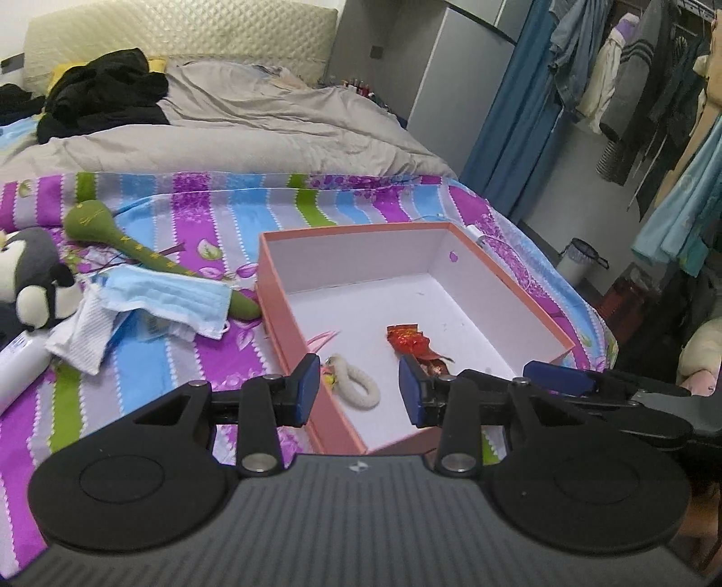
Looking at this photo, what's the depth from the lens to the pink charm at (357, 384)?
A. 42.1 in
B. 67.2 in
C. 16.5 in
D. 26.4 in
C. 16.5 in
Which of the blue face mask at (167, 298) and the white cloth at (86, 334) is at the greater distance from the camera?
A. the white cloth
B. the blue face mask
B. the blue face mask
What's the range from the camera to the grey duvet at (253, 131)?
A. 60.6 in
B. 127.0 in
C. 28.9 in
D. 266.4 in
C. 28.9 in
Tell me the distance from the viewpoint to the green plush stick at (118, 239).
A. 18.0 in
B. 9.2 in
A. 18.0 in
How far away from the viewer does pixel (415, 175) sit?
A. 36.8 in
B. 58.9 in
A. 36.8 in
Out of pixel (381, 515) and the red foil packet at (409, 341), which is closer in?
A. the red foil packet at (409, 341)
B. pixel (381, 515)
B. pixel (381, 515)
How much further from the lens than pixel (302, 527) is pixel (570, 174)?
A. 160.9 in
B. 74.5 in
B. 74.5 in
